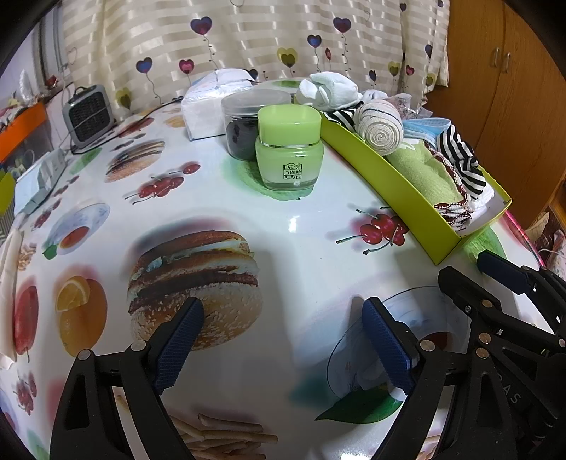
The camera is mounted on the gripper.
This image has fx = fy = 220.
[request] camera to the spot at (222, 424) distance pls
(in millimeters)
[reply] About 77 millimeters
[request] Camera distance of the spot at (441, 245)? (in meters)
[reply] About 0.121 meters
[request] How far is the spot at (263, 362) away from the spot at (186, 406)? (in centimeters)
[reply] About 5.1 centimeters
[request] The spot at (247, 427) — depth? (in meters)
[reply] About 0.077 meters
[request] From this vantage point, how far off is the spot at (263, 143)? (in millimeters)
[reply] About 146 millimeters
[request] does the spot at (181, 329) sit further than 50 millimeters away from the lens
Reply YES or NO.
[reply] YES
